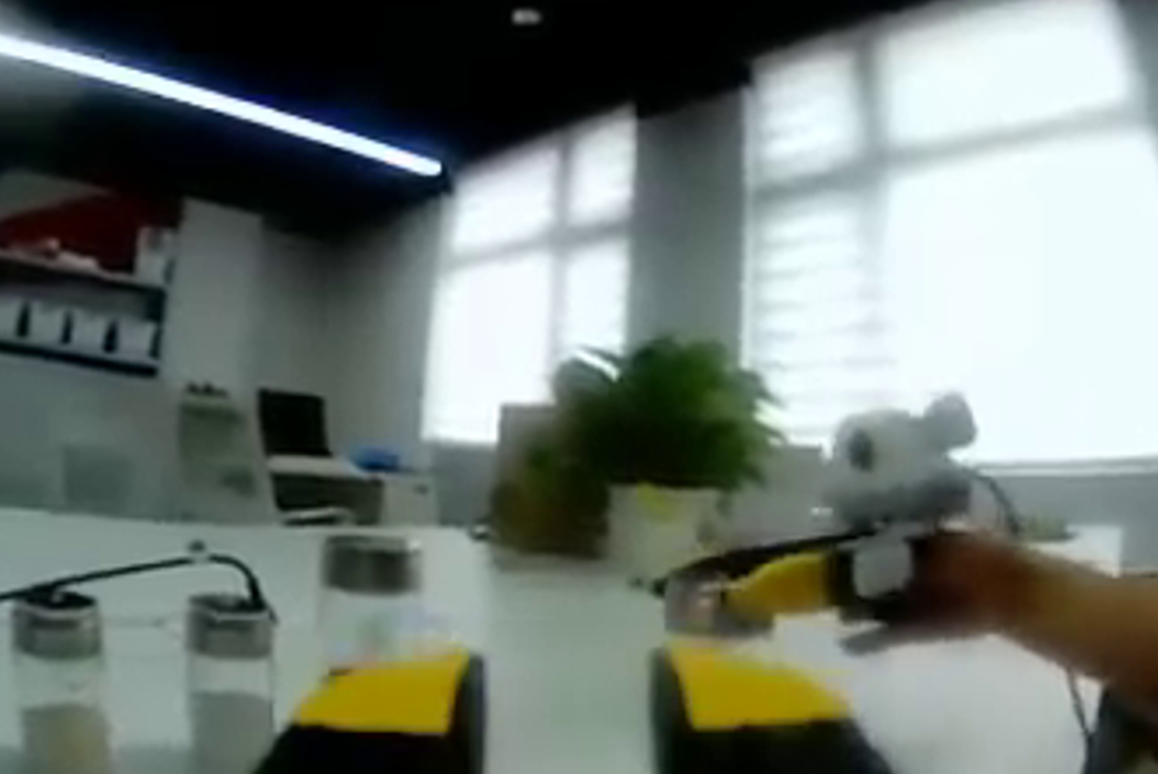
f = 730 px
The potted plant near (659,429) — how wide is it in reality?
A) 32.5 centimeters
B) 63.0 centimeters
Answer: A)
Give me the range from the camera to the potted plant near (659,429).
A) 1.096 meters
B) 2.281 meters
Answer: A)
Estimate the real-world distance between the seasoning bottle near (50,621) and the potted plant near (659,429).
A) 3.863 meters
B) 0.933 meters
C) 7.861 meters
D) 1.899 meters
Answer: B)
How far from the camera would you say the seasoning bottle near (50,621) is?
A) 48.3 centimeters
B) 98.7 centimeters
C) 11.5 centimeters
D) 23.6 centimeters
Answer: D)
